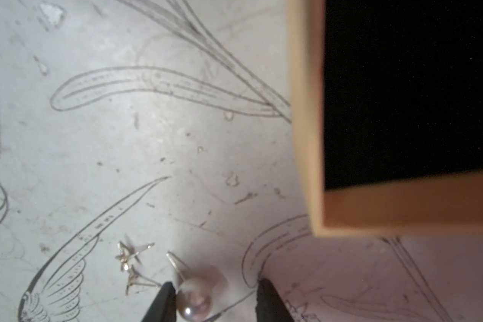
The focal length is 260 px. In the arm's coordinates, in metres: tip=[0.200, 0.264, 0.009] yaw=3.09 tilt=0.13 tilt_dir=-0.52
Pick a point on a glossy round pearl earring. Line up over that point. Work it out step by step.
Glossy round pearl earring: pixel (193, 289)
Spot straight below the gripper: (218, 288)
Offset right in the image ≈ -0.009 m
Offset up in the image ≈ 0.002 m
Image right, in the arm's axes = (cos(yaw), sin(yaw)) = (cos(3.09), sin(3.09)) = (-0.999, 0.052)
Image up, in the arm's axes = (-sin(yaw), cos(yaw)) = (-0.052, -0.999)
Move = offset right × image right + offset up × image up = -0.009 × (-0.999, 0.052) + 0.002 × (-0.052, -0.999) = (0.009, -0.002) m
Target = tip + move = (0.200, 0.264) + (0.009, -0.002) = (0.209, 0.262) m
Length of the move = √(0.009² + (-0.002)²) = 0.009 m
Lined up to begin with (within 0.02 m)? 0.009 < 0.02, so yes
